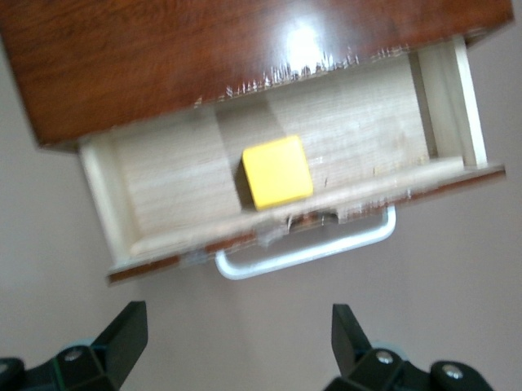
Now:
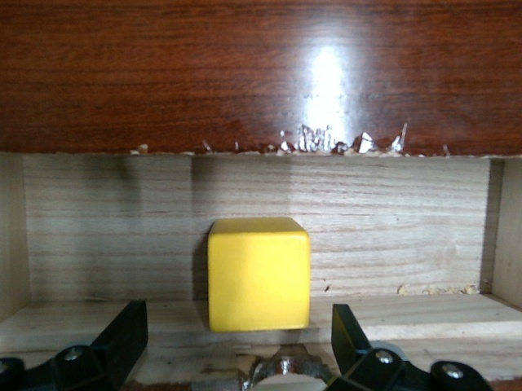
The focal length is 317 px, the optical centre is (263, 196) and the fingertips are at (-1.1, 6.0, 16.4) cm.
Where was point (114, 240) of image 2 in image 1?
[183, 184]
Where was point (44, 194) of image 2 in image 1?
[135, 166]
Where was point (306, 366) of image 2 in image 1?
[318, 212]
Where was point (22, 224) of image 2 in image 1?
[127, 188]
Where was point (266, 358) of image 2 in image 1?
[294, 214]
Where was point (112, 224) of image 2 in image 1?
[180, 174]
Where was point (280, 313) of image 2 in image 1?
[295, 187]
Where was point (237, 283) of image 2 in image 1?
[266, 175]
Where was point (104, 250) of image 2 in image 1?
[179, 192]
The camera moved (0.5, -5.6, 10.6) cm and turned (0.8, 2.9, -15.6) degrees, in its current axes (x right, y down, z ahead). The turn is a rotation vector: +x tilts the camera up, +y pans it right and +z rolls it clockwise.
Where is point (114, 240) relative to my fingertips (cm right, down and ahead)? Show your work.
Same point in image 1: (183, 184)
Lens distortion: small
With the camera's turn undone = (183, 184) rotated by (-0.8, -2.9, 15.6) degrees = (172, 165)
Parallax in y = 165 - 240 = -75 px
Pixels from centre = 165 - 196 = -31 px
Depth = (focal length × move down - pixels from centre × move ahead) / parallax = (317 × (-5.6) - (-31) × 10.6) / (-75) = (-1775.2 - (-328.6)) / (-75) = -1446.6 / (-75) = 19.3 cm
Right of the camera = (x - centre x) × depth / focal length = (114 - 263) × 19.3 / 317 = -9.1 cm
Down from the camera = (y - centre y) × depth / focal length = (240 - 196) × 19.3 / 317 = 2.7 cm
From the fingertips = (right, down, depth) - fingertips = (-9.1, 2.7, 19.3) - (-1.1, 6.0, 16.4) = (-8.0, -3.3, 2.9) cm
Would the fingertips close on that exact spot? no
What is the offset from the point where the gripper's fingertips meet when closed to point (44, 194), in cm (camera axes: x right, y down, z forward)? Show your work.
Same point in image 1: (135, 166)
Lens distortion: small
With the camera's turn undone = (135, 166) rotated by (-0.8, -2.9, 15.6) degrees = (129, 134)
Parallax in x = 129 - 44 = 85 px
Pixels from centre = 129 - 263 = -134 px
Depth = (focal length × move right - pixels from centre × move ahead) / parallax = (317 × 0.5 - (-134) × 10.6) / 85 = (158.5 - (-1420.4)) / 85 = 1578.9 / 85 = 18.6 cm
Right of the camera ≈ -13.0 cm
Down from the camera ≈ -0.1 cm
From the fingertips = (right, down, depth) - fingertips = (-13.0, -0.1, 18.6) - (-1.1, 6.0, 16.4) = (-11.9, -6.1, 2.2) cm
Would the fingertips close on that exact spot? no
